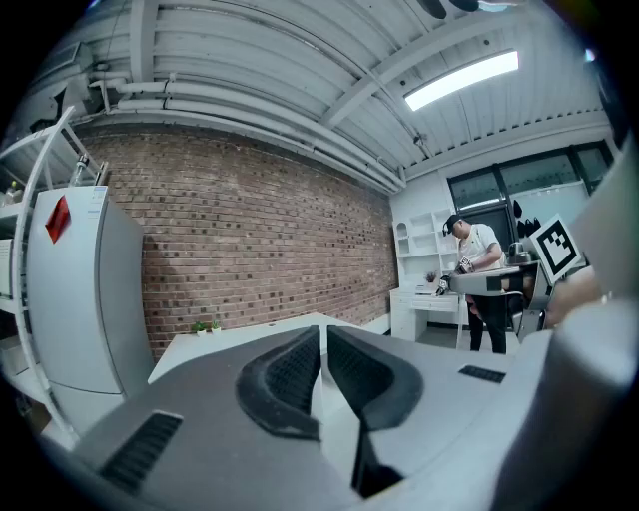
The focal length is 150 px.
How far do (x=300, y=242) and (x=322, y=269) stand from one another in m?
0.38

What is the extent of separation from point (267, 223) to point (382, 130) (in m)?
1.91

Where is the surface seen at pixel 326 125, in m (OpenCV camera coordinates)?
(0.076, -1.398, 1.309)

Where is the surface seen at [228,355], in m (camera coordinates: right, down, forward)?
(-0.048, 0.053, 0.064)

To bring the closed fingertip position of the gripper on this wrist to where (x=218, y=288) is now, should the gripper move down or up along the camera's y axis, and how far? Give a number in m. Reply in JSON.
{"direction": "down", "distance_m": 0.190}

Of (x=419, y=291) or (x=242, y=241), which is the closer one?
(x=242, y=241)

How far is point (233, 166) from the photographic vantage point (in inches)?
43.10

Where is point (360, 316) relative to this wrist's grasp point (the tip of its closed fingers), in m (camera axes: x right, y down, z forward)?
(0.533, 0.752, 1.757)

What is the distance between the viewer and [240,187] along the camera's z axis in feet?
3.71

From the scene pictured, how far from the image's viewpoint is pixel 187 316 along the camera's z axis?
0.81m

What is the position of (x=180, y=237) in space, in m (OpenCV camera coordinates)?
(-0.988, -0.134, 0.837)

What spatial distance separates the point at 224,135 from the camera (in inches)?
40.98

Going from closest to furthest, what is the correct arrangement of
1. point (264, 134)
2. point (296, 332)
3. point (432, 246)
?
point (296, 332)
point (264, 134)
point (432, 246)

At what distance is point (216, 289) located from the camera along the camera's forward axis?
0.96 meters

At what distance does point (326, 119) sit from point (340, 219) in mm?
1151

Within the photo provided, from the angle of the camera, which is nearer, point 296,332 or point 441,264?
point 296,332

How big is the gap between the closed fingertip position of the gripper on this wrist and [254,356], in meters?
0.06

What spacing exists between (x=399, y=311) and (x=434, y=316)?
0.78 metres

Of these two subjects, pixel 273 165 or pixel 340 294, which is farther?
pixel 340 294

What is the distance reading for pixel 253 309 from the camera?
3.645ft

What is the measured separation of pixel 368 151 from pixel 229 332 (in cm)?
274.1

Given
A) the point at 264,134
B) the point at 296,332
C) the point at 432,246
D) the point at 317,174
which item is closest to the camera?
the point at 296,332

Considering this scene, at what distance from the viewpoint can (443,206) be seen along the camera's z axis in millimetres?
2008

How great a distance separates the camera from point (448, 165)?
1.85 meters

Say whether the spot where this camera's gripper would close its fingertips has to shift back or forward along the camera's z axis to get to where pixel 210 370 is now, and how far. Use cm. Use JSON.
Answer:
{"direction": "back", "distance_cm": 6.1}

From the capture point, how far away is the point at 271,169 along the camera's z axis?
51.89 inches

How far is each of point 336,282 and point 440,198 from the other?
7.432 feet
